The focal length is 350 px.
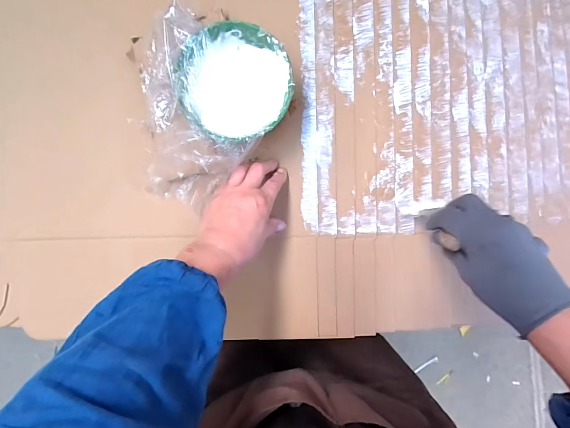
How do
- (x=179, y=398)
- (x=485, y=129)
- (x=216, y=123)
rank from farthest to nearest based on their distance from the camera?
(x=485, y=129), (x=216, y=123), (x=179, y=398)

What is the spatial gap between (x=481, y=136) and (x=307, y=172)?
10.24 inches

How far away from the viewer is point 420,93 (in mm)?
488

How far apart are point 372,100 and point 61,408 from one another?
0.46 m

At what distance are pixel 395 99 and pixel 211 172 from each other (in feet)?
0.89

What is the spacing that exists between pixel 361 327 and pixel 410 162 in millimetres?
238

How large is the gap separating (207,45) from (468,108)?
367 millimetres

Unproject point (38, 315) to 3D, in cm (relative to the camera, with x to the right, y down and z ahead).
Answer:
(-34.3, 14.2, 48.7)

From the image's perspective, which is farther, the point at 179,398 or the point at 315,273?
the point at 315,273

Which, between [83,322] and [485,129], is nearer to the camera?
[83,322]

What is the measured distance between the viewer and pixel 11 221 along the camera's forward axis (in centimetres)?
47.9

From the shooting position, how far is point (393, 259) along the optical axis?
0.48m

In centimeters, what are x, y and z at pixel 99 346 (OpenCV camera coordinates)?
(-13.9, 9.9, 26.3)

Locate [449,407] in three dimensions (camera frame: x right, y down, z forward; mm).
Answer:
(644, 759, 1371)

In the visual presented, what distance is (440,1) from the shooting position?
496 mm

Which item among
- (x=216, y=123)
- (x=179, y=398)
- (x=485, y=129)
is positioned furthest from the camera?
(x=485, y=129)

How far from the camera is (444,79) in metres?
0.49

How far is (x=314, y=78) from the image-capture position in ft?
1.54

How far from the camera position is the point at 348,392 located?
0.44 meters

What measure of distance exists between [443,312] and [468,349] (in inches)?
41.35

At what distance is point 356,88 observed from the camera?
0.48 metres

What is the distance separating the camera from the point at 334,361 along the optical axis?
59.3 centimetres
